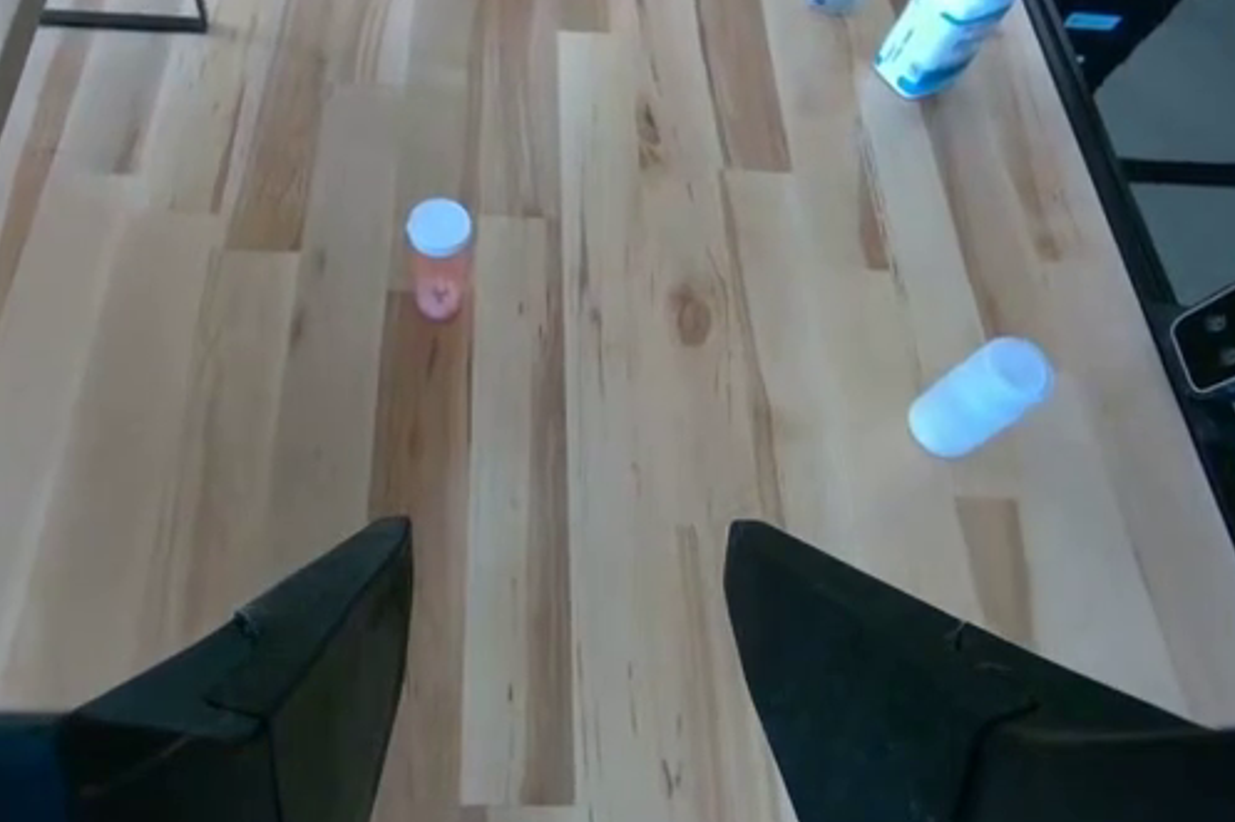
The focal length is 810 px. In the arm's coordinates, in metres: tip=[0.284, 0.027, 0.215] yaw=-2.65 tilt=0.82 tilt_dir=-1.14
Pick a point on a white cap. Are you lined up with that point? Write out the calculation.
White cap: at (436, 244)
Where the gripper would land if lowered vertically: (499, 733)
Error right in the image ~ -0.032 m
Error up in the image ~ 0.186 m
Image right, in the arm's axes = (cos(yaw), sin(yaw)) = (cos(-2.65), sin(-2.65)) = (-0.882, -0.472)
Image up, in the arm's axes = (-sin(yaw), cos(yaw)) = (0.472, -0.882)
Move = error right * image right + error up * image up = -0.032 * (-0.882, -0.472) + 0.186 * (0.472, -0.882) = (0.116, -0.149) m
Target = tip + move = (0.284, 0.027) + (0.116, -0.149) = (0.400, -0.122) m
Length of the move = sqrt(0.116**2 + (-0.149)**2) = 0.189 m
Lined up (within 0.02 m)? 0.189 >= 0.02, so no
